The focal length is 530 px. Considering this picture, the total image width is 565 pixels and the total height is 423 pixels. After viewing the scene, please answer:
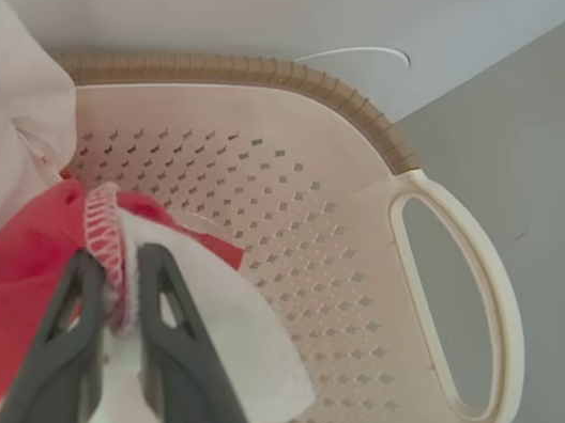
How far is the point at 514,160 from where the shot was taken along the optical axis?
0.578 m

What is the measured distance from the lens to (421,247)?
1.622 ft

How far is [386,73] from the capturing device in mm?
320

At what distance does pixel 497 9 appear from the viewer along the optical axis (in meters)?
0.269

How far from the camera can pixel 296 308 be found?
30.2cm

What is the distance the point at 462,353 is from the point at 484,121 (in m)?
0.226

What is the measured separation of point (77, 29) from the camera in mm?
190

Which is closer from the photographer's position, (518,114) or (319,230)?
(319,230)

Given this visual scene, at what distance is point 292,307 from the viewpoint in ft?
0.999

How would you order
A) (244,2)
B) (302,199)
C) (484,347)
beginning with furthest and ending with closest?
(484,347) → (302,199) → (244,2)

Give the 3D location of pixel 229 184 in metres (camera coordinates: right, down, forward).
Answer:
(-0.029, -0.014, 0.295)

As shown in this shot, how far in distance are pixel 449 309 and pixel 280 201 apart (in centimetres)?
25.8

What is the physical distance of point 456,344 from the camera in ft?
1.593

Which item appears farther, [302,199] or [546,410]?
[546,410]

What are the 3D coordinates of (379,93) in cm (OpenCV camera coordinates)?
(5.8, -7.4, 35.2)

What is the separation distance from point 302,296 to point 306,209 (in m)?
0.049

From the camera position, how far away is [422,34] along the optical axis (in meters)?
0.277

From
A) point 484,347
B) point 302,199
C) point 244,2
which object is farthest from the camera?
point 484,347

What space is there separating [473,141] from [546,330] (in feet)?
0.579

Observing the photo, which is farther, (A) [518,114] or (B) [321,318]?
(A) [518,114]

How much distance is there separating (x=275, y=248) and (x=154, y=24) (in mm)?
146

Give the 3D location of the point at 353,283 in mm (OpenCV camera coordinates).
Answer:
(31, 35, 275)
